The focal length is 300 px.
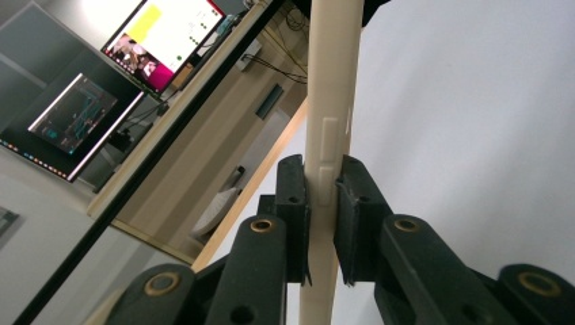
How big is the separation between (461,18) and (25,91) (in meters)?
2.030

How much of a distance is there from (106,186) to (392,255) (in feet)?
4.653

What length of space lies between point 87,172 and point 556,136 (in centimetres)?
215.4

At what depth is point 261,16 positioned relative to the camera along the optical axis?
117.0 cm

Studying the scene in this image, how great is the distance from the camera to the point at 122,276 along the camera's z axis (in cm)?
126.2

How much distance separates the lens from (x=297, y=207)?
78 millimetres

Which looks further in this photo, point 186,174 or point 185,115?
point 186,174

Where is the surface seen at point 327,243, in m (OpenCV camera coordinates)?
(0.013, 0.027, 0.098)

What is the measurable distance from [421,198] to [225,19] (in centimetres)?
178.4

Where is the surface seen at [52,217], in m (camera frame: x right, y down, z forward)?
(-0.903, 0.210, 1.115)

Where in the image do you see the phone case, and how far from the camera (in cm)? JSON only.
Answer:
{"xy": [330, 127], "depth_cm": 8.5}

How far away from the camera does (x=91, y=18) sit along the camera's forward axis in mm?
2388

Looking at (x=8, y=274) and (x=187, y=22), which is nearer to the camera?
(x=8, y=274)

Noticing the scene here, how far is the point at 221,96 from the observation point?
1.432m

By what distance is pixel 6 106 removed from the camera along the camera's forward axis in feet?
5.011

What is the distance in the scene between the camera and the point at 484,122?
223 mm

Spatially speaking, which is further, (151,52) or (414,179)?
(151,52)

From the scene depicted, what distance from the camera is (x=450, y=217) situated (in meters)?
0.198
